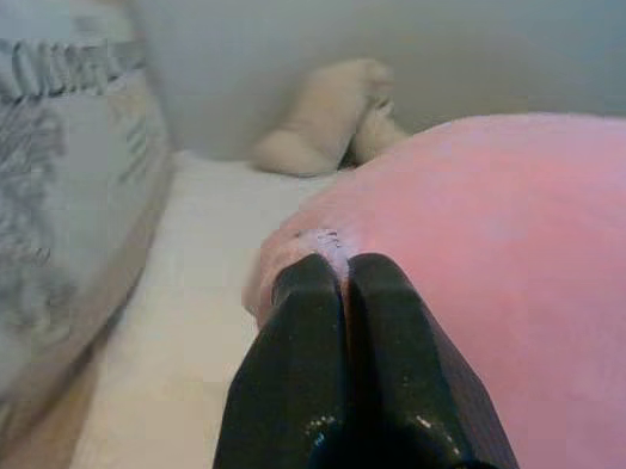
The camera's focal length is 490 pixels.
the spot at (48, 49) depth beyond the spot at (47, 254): 0.127 m
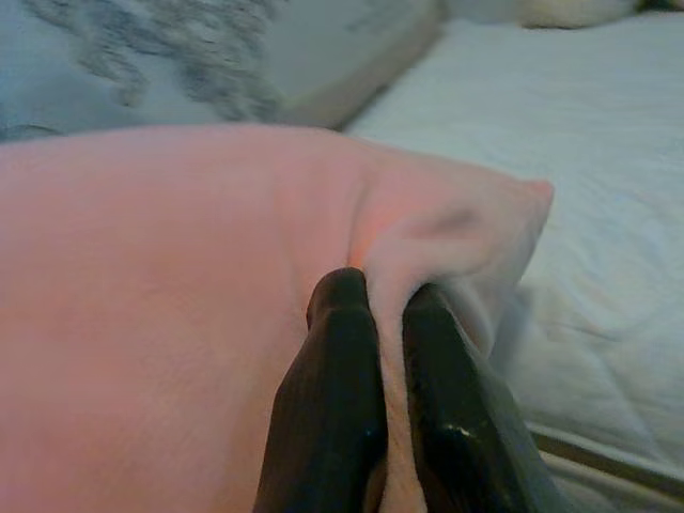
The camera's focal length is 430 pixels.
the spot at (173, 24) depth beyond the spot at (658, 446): 0.139 m
